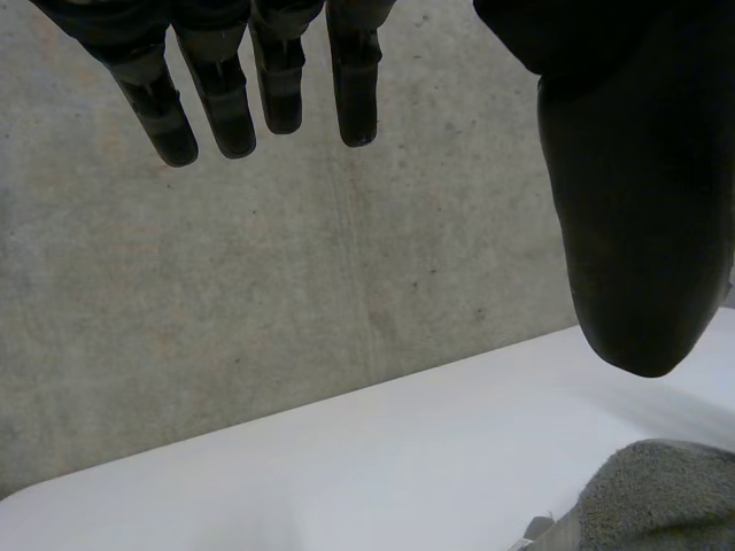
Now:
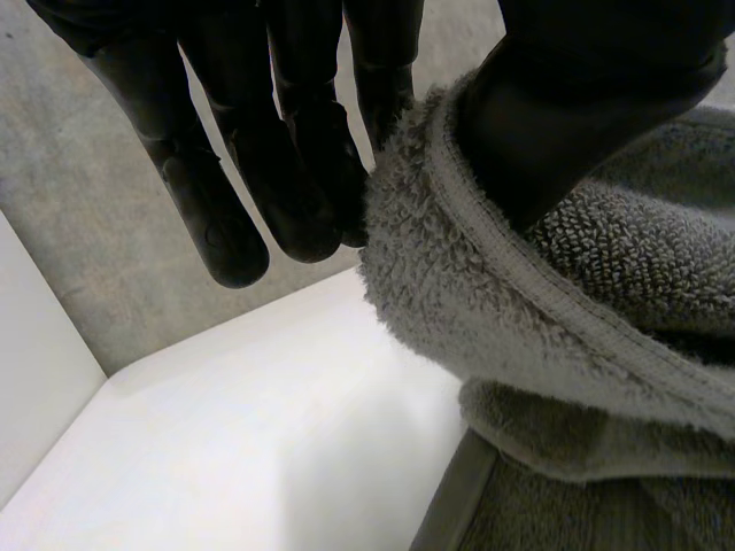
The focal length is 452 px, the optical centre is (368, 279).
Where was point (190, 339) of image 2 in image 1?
[100, 467]
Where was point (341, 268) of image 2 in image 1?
[280, 408]
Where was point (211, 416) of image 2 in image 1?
out of view
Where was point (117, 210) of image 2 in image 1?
[54, 321]
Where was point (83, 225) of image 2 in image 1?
[10, 332]
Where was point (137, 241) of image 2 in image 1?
[67, 356]
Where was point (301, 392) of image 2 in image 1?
out of view
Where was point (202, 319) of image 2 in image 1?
[120, 446]
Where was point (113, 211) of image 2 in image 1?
[48, 322]
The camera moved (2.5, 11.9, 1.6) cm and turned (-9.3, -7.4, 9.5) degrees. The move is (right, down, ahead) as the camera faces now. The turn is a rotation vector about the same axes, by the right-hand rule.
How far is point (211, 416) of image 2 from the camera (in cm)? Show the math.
Same point in image 1: out of view, so can't triangulate
Estimated depth ~ 43.8 cm
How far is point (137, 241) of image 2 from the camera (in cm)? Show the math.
Same point in image 1: (67, 356)
Lens distortion: small
With the camera's turn undone = (67, 356) rotated by (9.3, 7.4, -9.5) degrees = (159, 319)
Parallax in y = 319 - 241 = 78 px
Pixels from centre = 319 - 279 = 40 px
Depth = (focal length * move down - pixels from centre * move ahead) / parallax = (452 * 11.9 - 40 * 1.6) / 78 = (5378.8 - 64) / 78 = 5314.8 / 78 = 68.1 cm
